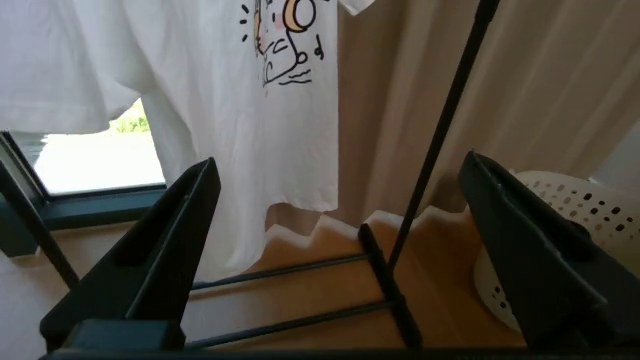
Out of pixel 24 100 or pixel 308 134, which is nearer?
pixel 24 100

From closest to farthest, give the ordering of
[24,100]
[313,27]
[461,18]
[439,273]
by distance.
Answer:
1. [24,100]
2. [313,27]
3. [461,18]
4. [439,273]

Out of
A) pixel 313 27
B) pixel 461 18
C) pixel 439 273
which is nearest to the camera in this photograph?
pixel 313 27

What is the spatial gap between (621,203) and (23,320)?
1.575 metres

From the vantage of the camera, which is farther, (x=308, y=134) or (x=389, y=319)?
(x=389, y=319)

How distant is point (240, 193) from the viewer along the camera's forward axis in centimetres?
52.9

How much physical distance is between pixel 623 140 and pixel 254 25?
135.4 cm

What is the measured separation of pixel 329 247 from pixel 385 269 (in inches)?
7.74

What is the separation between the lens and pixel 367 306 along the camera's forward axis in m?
0.922

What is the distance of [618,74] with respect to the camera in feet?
3.031

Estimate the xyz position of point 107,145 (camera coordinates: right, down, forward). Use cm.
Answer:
(-70.6, -12.2, 108.6)

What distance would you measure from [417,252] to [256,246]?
0.641m

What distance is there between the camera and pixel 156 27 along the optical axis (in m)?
0.302

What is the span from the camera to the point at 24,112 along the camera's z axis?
0.733 ft

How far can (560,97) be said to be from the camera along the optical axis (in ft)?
3.079

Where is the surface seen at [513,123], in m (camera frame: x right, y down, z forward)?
(0.571, -0.172, 0.963)

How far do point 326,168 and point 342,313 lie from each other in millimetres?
467

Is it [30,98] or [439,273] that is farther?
[439,273]

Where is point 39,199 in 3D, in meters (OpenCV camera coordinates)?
(-0.875, 0.055, 1.016)

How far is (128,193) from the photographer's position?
1.159 meters

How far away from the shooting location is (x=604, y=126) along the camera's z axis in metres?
1.078

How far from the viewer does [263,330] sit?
854 millimetres

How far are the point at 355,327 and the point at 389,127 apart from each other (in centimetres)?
54.6
